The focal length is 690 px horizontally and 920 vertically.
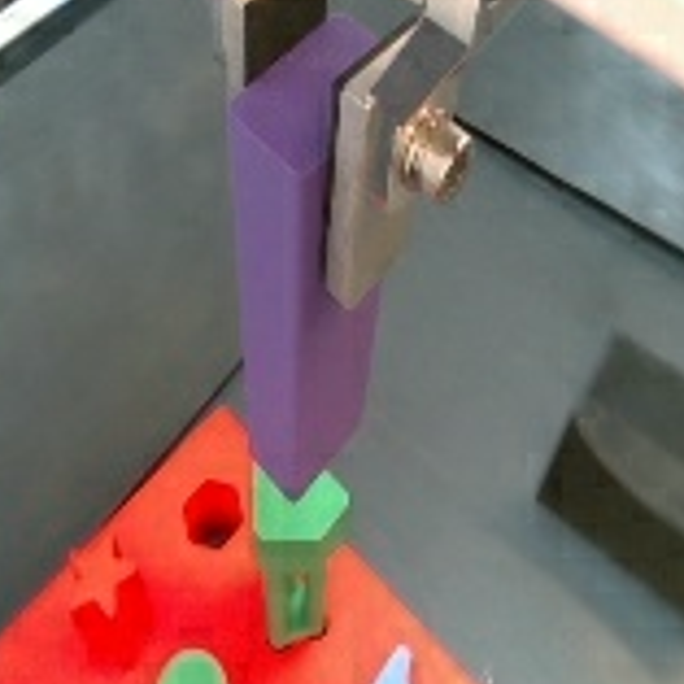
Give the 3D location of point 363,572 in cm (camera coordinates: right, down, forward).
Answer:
(1.2, 9.8, 38.6)

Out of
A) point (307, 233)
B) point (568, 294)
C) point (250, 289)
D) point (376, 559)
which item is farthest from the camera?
point (568, 294)

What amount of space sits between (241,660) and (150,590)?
6.0cm

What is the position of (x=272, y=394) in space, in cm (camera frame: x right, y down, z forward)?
(-1.8, 1.0, 17.9)

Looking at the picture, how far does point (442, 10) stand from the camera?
0.334ft

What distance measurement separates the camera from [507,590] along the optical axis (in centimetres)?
44.1

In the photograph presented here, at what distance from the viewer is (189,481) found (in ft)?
1.337

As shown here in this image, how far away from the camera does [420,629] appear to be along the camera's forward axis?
0.373 meters

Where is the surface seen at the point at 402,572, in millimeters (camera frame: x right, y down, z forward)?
(38, 111, 442)

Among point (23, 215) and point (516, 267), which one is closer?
point (23, 215)

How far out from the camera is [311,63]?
142 millimetres

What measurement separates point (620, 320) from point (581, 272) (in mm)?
43

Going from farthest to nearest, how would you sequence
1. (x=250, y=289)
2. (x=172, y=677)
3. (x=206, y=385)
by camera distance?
(x=206, y=385)
(x=172, y=677)
(x=250, y=289)

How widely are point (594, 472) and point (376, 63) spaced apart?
0.354 meters

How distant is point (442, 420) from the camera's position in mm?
501

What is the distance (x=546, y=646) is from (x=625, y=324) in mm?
219

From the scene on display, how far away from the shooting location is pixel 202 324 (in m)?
0.487

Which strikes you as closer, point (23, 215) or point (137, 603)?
point (137, 603)

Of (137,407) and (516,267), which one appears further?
(516,267)

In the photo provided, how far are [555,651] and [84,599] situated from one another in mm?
279

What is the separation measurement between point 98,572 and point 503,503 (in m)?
0.272

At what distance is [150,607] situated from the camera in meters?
0.358

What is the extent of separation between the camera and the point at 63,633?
1.172ft
